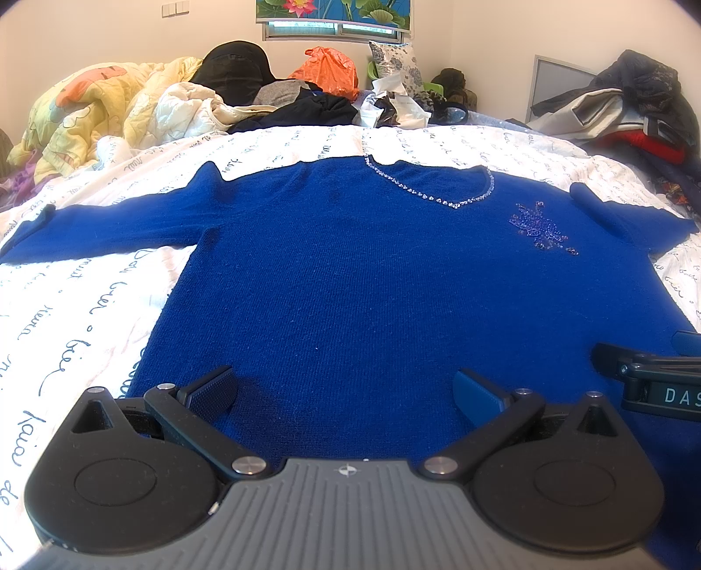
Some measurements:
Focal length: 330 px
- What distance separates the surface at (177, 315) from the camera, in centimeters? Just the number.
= 18.5
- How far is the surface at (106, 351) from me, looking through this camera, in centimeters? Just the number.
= 16.4
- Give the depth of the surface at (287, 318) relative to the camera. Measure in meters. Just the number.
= 0.190
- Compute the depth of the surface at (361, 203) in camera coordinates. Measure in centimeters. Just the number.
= 32.0
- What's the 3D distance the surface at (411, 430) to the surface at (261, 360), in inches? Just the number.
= 3.3
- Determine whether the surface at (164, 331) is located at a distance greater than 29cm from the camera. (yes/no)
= No.
